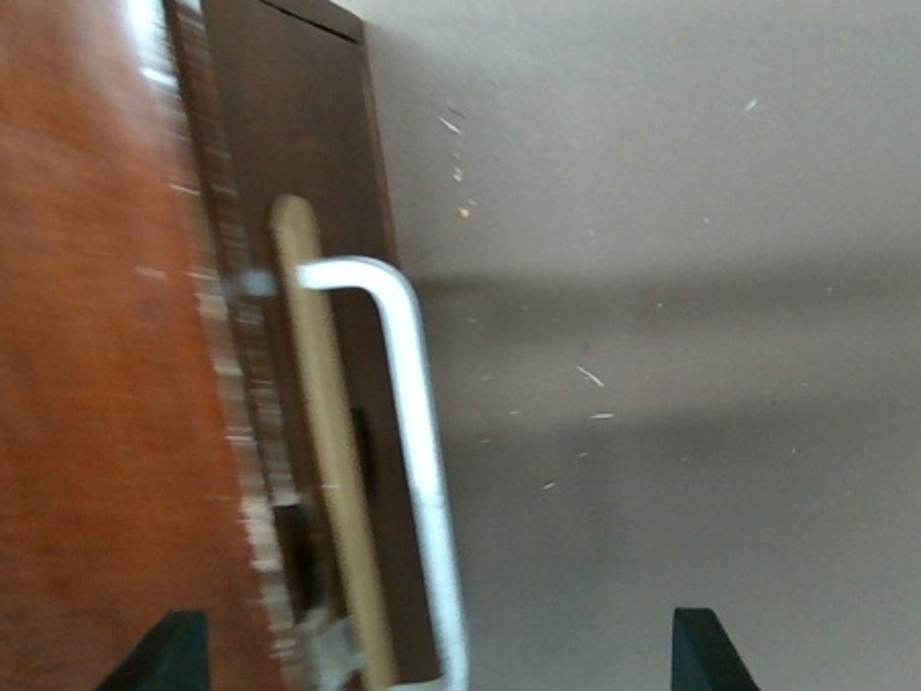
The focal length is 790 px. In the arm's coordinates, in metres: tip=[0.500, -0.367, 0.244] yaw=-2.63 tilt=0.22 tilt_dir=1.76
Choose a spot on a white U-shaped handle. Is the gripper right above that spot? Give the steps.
White U-shaped handle: pixel (416, 455)
Going straight down, the gripper lands at: (504, 320)
Gap right in the image ≈ -0.019 m
Gap up in the image ≈ 0.001 m
Image right, in the arm's axes = (cos(yaw), sin(yaw)) = (cos(-2.63), sin(-2.63)) = (-0.872, -0.490)
Image up, in the arm's axes = (-sin(yaw), cos(yaw)) = (0.490, -0.872)
Move = gap right × image right + gap up × image up = -0.019 × (-0.872, -0.490) + 0.001 × (0.490, -0.872) = (0.017, 0.008) m
Target = tip + move = (0.500, -0.367) + (0.017, 0.008) = (0.517, -0.359) m
Length of the move = √(0.017² + 0.008²) = 0.019 m
Lined up (within 0.02 m)? 0.019 < 0.02, so yes
